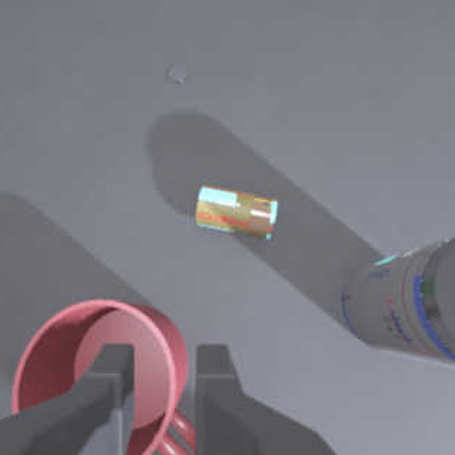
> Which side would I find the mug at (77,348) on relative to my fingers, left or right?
left
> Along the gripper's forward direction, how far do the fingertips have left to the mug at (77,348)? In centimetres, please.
approximately 16.5 centimetres
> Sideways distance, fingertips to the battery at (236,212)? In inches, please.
right 1.6 inches
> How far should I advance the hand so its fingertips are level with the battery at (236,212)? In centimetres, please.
approximately 16.7 centimetres
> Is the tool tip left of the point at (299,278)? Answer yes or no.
yes
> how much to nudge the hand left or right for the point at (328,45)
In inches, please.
right 5.6 inches
